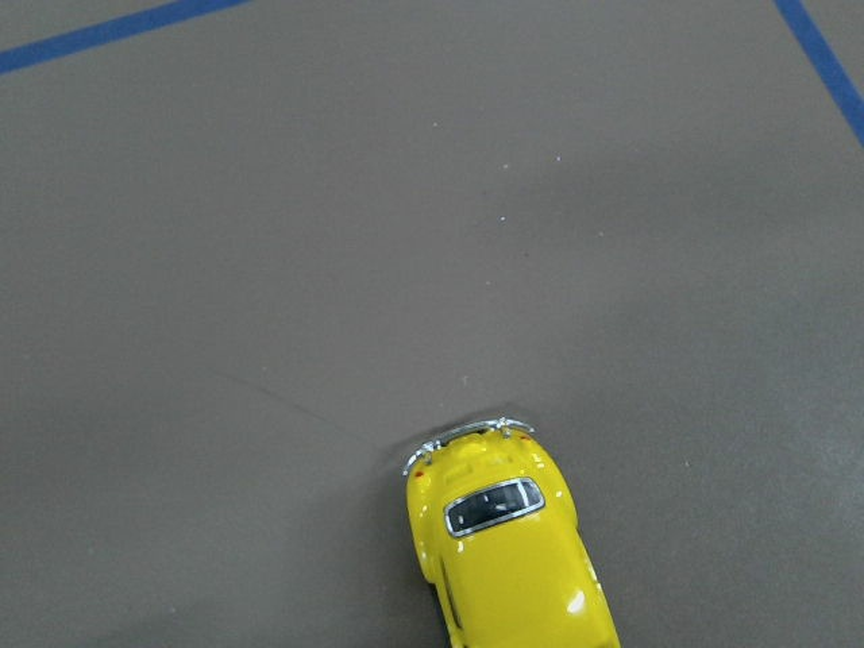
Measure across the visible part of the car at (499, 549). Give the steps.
True span ~ 4.4 cm
Endpoints: (422, 575), (577, 524)
Apparent span = sqrt((577 - 422)**2 + (575 - 524)**2) = 163 px
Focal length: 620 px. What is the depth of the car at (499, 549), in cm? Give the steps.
Distance = focal length * true span / apparent span = 620 * 4.4 / 163 = 16.7 cm
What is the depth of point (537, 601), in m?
0.152
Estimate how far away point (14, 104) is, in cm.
23.7
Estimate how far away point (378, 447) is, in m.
0.201
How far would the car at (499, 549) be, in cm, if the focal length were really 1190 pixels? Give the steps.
Distance = focal length * true span / apparent span = 1190 * 4.4 / 163 = 32.1 cm
